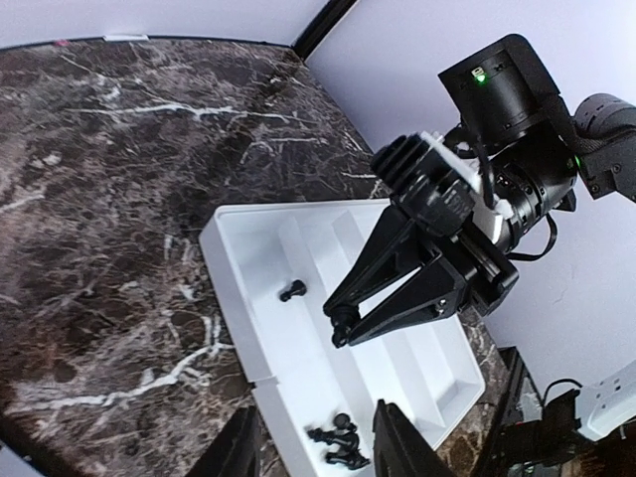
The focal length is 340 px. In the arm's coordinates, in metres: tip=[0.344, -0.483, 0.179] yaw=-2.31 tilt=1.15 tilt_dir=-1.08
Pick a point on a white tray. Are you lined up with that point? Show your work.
White tray: at (314, 377)
Where the gripper would land if it went straight down: (178, 428)
Gap right in the image ≈ 0.112 m
Gap up in the image ≈ 0.055 m
Image right, in the arm's axes = (cos(yaw), sin(yaw)) = (cos(-2.31), sin(-2.31)) = (-0.674, -0.739)
Image up, in the arm's axes = (-sin(yaw), cos(yaw)) = (0.739, -0.674)
Move = gap right × image right + gap up × image up = 0.112 × (-0.674, -0.739) + 0.055 × (0.739, -0.674) = (-0.035, -0.120) m
Goal = tip + move = (0.344, -0.483) + (-0.035, -0.120) = (0.309, -0.603) m
Distance to move = √((-0.035)² + (-0.120)²) = 0.125 m
Lined up (within 0.02 m)? 0.125 ≥ 0.02, so no
